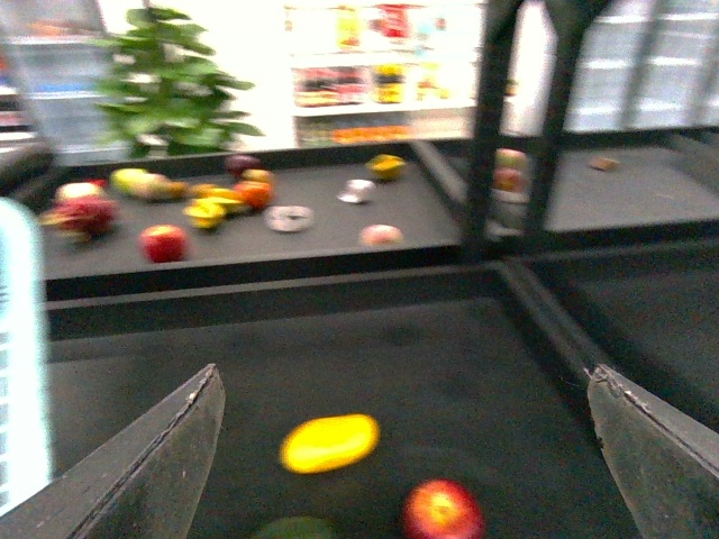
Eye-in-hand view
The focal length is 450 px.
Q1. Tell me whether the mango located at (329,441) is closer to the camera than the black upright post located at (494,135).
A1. yes

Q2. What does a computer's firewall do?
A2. Filters network traffic to block unwanted connections.

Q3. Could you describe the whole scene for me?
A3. It looks like a shop's produce area, with dark bins holding a scattering of colourful fruit and vegetables. A leafy green plant and bright shelves of goods are blurred in the background, and two gripper jaws reach in from the bottom corners.

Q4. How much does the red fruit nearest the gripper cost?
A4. Can't tell from the photo.

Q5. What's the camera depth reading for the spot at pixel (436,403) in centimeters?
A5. 64.8 cm

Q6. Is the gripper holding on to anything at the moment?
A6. No, nothing is held between its two jaws.

